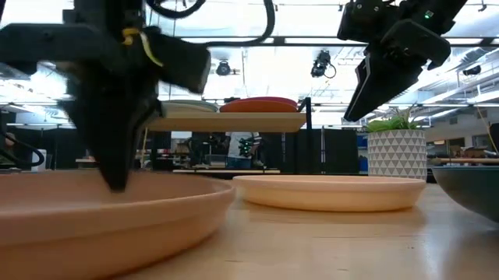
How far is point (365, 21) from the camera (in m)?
0.29
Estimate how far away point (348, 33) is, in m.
0.33
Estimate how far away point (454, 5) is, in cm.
27.3
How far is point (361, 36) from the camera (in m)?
0.32
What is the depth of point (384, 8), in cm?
29.2
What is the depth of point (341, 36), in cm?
34.4
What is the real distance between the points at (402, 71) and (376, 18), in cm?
7.2
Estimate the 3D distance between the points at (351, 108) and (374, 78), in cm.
4.1
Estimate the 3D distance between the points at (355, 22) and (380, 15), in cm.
2.7
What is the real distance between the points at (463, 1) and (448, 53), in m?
0.11
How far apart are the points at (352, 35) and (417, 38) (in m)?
0.11
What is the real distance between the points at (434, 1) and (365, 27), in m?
0.07
